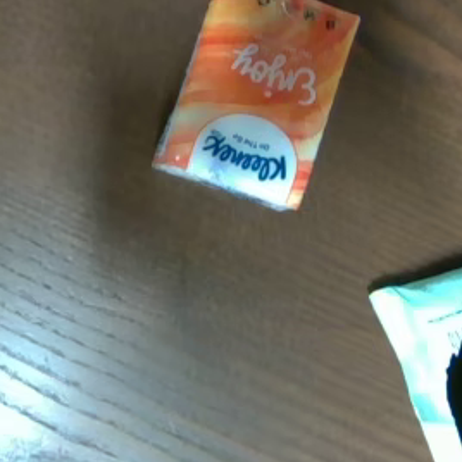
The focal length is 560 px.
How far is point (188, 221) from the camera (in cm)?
21.5
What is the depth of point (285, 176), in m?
0.192
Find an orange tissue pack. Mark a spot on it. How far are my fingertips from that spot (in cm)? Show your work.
Where the fingertips would meet: pixel (204, 364), depth ≈ 9.5 cm
Orange tissue pack: pixel (247, 121), depth ≈ 19.1 cm
Forward = object depth − fingertip depth = 19.1 − 9.5 = 9.6 cm
Right of the fingertips ≈ 1.3 cm
Down from the fingertips ≈ -4.9 cm
Straight-line distance = √(forward² + right² + down²) = √(9.6² + 1.3² + (-4.9)²) = 10.9 cm
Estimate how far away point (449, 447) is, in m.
0.216
